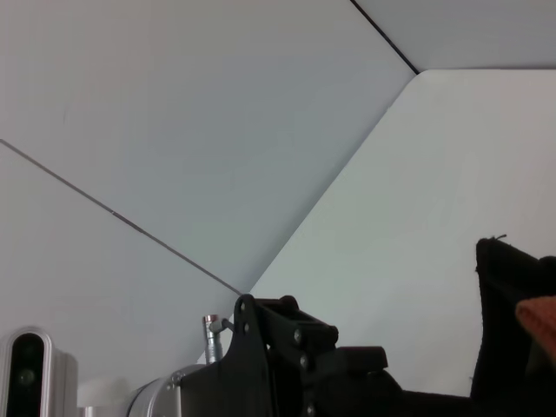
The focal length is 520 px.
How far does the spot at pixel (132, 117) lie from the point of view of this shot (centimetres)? about 61.1cm
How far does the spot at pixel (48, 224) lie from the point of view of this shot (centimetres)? about 60.4cm
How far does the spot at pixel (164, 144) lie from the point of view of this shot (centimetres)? about 63.5cm
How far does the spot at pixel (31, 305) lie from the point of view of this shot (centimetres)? about 62.1cm
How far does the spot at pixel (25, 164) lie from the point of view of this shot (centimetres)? about 57.7cm
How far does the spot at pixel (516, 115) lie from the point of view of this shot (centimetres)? about 55.6cm
